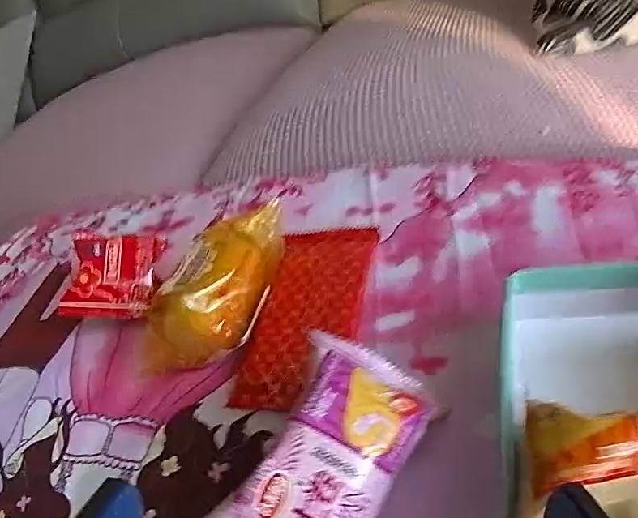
Which is farther out, pixel 554,5 or pixel 126,433? Probably pixel 554,5.
Which is farther out, pixel 310,246 or pixel 71,160? Probably pixel 71,160.
Which is farther out, pixel 327,434 or pixel 370,158? Probably pixel 370,158.
